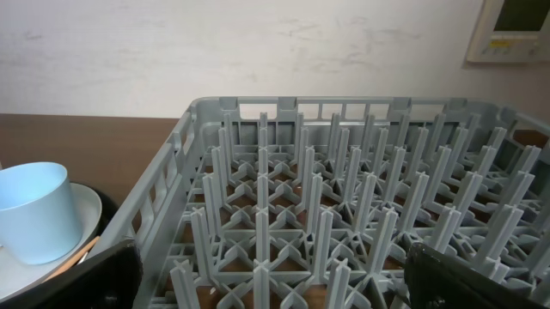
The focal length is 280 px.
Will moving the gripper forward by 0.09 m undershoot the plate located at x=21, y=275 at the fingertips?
yep
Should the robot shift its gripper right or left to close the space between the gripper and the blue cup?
left
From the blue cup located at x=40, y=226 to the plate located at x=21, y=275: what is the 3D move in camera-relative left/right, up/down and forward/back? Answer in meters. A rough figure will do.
left: 0.03 m, down: 0.05 m, forward: 0.02 m
